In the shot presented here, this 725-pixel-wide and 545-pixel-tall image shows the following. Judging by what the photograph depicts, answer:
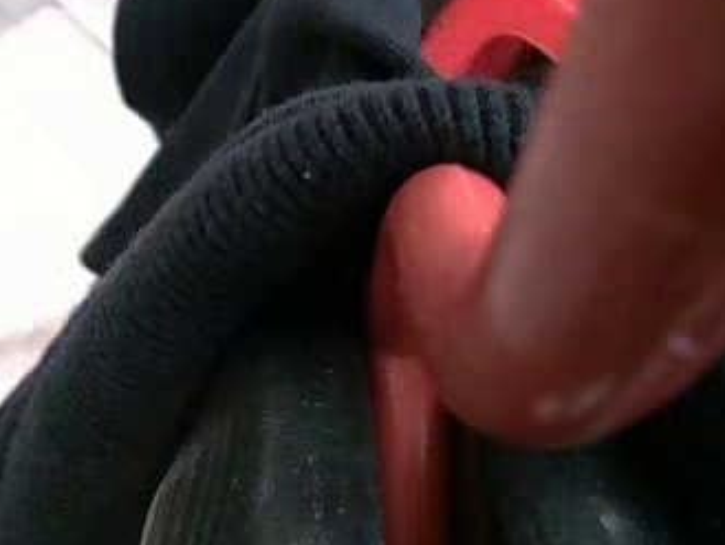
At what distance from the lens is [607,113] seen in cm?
6.2

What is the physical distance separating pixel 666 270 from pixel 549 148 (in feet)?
0.040

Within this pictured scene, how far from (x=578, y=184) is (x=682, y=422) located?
0.020m

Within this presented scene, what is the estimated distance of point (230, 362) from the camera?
0.075m

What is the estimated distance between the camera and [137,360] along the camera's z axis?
0.266 feet

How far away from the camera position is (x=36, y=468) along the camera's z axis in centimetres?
9.3

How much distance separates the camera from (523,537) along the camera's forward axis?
0.211 ft

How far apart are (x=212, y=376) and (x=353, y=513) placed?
0.85 inches

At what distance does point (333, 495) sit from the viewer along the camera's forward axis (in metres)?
0.062

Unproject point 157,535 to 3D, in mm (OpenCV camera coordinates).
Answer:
(-15, 19, 64)

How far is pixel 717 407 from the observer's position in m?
0.068

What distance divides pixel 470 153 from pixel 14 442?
6.0cm

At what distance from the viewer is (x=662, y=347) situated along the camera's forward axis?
66mm

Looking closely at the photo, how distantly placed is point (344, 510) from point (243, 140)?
0.112ft

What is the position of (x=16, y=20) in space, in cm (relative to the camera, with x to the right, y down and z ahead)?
(-48.6, -35.4, 122.3)

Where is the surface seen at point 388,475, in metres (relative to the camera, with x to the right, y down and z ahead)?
(0.002, 0.015, 0.067)

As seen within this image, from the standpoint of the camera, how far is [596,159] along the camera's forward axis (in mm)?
64

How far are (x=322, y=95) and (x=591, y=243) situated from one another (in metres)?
0.027
